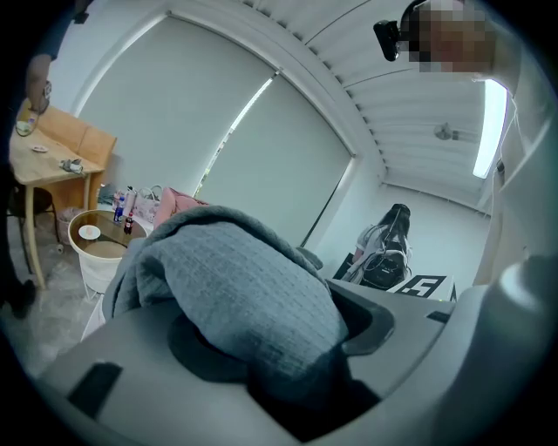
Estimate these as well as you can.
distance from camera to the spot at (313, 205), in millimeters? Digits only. 2044
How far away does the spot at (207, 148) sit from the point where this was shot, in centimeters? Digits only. 113.5
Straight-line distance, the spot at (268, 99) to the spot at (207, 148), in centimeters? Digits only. 88.2
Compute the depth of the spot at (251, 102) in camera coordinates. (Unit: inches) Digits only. 44.2
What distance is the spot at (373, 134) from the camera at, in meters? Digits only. 1.689
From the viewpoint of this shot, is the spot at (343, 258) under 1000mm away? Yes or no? No
